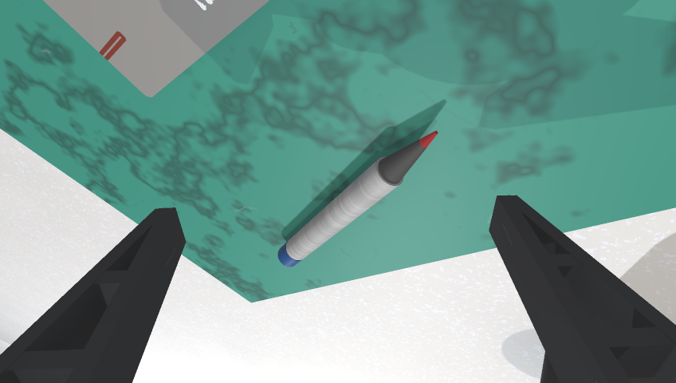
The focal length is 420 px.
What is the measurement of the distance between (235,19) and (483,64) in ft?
0.26

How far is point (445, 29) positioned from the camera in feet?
0.39

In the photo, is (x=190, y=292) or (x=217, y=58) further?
(x=190, y=292)

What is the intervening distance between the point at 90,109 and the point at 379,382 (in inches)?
11.71

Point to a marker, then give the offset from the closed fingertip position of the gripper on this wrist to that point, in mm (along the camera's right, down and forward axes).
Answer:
(353, 201), offset (6, -3, 60)

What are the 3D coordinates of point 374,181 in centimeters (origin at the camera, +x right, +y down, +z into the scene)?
(1.3, -0.4, 15.6)

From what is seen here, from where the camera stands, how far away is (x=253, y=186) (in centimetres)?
20.3

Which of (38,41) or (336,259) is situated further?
(336,259)

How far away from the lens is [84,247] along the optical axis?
1.134ft

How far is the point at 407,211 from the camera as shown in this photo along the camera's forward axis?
7.09 inches

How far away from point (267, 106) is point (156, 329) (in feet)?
1.29

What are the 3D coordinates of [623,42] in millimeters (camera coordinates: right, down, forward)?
(71, -37, 106)

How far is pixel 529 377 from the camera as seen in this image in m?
0.26

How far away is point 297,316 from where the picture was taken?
31.0 cm

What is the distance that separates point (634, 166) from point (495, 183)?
4.2 cm

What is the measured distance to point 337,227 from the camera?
18.4 cm

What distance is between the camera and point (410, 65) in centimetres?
12.9

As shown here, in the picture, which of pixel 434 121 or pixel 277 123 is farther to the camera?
pixel 277 123
